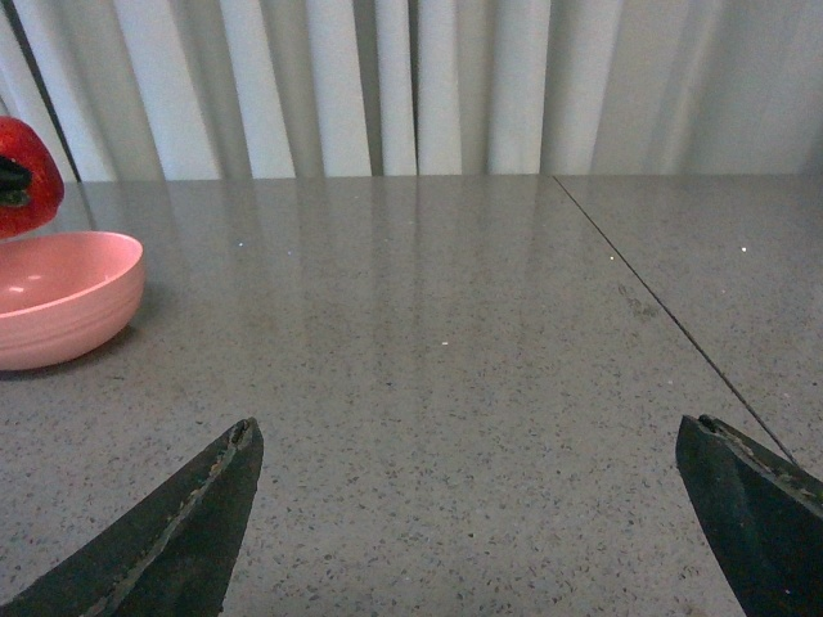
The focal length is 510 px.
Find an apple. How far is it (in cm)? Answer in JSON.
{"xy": [46, 193], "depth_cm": 35.4}
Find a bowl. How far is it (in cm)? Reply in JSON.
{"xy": [64, 315], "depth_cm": 29.9}
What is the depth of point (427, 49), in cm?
62.7
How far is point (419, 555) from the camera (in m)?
0.216
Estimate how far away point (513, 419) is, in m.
0.286
